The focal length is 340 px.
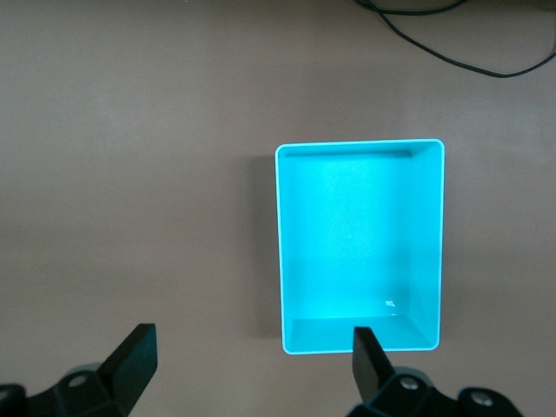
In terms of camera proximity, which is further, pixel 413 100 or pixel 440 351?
pixel 440 351

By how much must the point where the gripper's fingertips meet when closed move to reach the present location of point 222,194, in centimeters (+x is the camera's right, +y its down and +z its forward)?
(-8.7, -8.7, 41.7)

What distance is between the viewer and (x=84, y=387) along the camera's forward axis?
103mm

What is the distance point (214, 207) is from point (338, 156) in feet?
0.755

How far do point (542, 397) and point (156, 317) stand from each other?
727 millimetres

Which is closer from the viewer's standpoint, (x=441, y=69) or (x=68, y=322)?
(x=441, y=69)

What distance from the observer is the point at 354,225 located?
1.929 feet

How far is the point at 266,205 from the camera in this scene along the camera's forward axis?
0.582 metres

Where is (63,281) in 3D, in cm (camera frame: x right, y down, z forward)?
(-38.9, 12.8, 60.0)

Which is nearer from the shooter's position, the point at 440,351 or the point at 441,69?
the point at 441,69

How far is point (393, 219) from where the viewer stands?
58.5 cm

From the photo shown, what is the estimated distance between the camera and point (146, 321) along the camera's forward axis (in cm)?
60.8

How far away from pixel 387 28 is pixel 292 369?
2.021ft

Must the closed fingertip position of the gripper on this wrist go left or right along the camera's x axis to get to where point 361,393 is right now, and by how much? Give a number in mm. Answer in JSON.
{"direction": "right", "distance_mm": 43}

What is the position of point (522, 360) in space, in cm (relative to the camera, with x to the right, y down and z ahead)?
(44.7, 27.8, 61.3)

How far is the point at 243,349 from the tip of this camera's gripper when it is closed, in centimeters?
49.4

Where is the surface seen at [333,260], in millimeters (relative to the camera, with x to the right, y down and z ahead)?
(95, 89, 596)

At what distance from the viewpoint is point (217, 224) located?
1.924ft

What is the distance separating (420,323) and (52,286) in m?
0.645

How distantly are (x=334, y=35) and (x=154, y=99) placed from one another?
12.51 inches

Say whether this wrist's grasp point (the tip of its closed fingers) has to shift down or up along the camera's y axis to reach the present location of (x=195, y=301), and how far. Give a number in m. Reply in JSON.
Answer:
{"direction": "down", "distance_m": 0.104}

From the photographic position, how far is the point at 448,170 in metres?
0.573

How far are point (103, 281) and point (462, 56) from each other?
727 mm

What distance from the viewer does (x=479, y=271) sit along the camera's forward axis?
0.594 m

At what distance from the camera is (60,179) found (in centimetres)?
57.8
